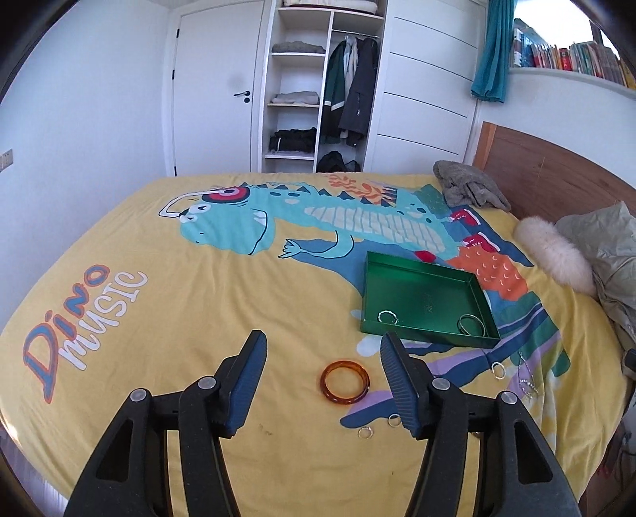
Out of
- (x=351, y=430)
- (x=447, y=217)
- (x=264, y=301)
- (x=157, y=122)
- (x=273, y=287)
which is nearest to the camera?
(x=351, y=430)

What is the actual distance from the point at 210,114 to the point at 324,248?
202.8cm

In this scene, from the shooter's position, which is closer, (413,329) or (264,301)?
(413,329)

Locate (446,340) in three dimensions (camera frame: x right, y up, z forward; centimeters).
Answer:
(23.3, -13.2, 40.9)

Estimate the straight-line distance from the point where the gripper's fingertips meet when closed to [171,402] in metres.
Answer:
0.09

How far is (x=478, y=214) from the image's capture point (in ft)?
2.60

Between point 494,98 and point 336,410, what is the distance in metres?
1.69

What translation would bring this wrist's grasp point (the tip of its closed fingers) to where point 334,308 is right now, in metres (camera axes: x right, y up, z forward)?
(0.020, -0.037, 0.333)

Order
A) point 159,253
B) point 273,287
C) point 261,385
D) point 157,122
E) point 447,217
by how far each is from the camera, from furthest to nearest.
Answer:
point 157,122 → point 447,217 → point 159,253 → point 273,287 → point 261,385

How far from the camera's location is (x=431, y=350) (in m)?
0.41

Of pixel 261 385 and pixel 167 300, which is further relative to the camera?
pixel 167 300

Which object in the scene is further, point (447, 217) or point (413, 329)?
point (447, 217)

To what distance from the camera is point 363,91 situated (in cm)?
124.3

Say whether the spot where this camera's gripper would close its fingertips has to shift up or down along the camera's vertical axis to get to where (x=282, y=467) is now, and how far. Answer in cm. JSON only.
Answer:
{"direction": "down", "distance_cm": 21.7}

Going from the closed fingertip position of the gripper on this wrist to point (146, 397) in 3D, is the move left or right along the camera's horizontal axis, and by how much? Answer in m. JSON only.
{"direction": "left", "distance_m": 0.060}

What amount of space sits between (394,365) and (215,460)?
0.243 feet

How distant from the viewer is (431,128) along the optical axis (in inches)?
52.64

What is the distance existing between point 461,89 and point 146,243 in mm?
1938

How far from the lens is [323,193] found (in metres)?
0.93

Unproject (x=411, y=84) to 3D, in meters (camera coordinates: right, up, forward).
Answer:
(0.564, 1.192, 1.159)

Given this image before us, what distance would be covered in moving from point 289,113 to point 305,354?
77.38 inches

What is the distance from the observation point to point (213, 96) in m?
1.60

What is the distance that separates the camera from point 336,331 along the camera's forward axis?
1.388ft

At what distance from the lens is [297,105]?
4.445 ft

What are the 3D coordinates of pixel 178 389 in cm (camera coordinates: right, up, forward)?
(-21.9, -17.8, 29.0)

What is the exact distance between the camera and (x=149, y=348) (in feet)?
1.09

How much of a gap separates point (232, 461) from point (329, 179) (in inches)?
43.48
